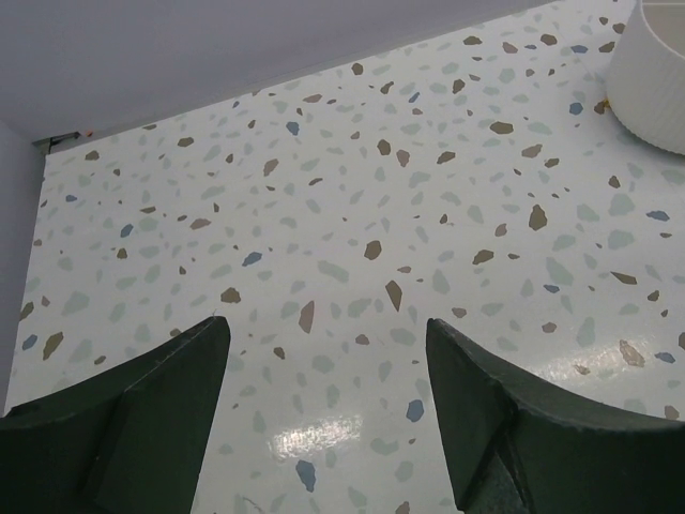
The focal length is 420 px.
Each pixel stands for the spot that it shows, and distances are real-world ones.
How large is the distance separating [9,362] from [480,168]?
18.43 inches

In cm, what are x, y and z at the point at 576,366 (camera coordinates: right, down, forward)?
(16.1, 7.6, 29.4)

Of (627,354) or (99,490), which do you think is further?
(627,354)

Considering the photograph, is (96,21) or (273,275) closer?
(273,275)

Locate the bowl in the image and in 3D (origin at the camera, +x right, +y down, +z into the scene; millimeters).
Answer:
[653, 64], at (222, -143, 301)

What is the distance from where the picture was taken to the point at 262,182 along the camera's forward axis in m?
0.416

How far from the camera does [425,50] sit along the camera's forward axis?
0.459 metres

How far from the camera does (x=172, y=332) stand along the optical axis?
360 mm

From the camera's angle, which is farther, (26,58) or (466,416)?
(26,58)

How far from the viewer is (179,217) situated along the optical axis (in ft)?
1.359

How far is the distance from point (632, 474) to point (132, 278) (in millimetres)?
419

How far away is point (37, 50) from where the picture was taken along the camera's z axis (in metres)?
0.432

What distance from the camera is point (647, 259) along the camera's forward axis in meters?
0.318

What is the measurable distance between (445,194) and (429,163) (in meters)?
0.038

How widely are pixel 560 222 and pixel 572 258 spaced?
3.4 cm

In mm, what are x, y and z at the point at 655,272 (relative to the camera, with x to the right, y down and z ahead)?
(232, 9, 313)

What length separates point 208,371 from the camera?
0.415 feet

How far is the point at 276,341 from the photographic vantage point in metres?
0.341
